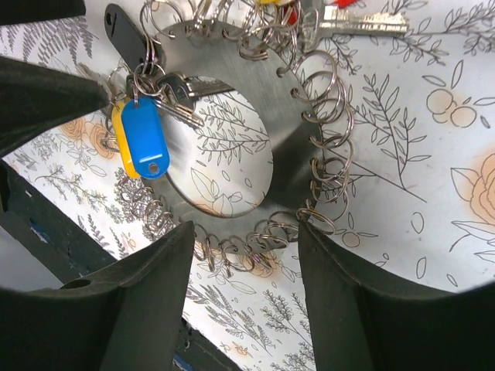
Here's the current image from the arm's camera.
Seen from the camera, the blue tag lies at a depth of 17.8 cm.
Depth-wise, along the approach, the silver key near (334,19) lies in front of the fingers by 5.3 cm.
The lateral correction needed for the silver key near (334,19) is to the right.
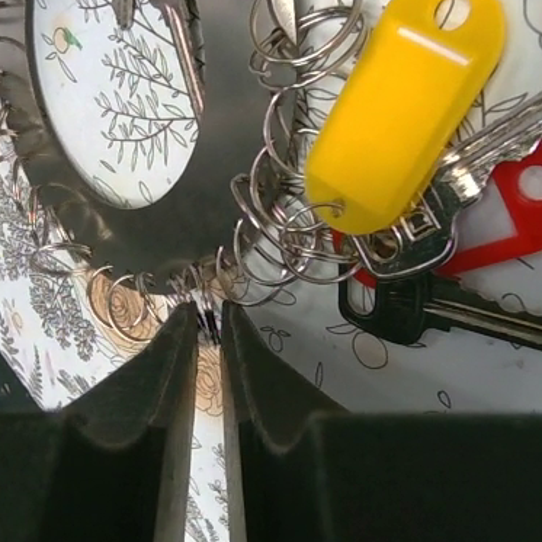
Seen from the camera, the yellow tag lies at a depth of 9.4 cm.
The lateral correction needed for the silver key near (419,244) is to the right.
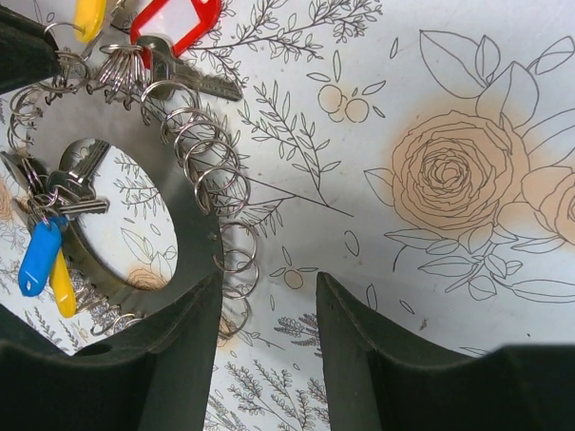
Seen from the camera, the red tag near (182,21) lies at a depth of 14.6 cm.
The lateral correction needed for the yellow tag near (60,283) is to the left.
